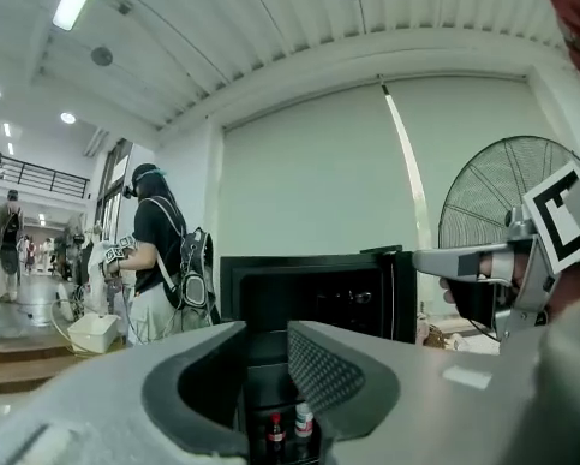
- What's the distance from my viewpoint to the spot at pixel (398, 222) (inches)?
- ~49.5 inches.
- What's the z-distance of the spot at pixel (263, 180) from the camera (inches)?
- ~65.3 inches.
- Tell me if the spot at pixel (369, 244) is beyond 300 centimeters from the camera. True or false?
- False.
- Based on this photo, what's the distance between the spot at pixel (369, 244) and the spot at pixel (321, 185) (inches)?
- ~23.4 inches.
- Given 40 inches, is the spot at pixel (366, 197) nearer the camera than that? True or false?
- False.
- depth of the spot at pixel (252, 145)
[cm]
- ~176.4 centimeters.
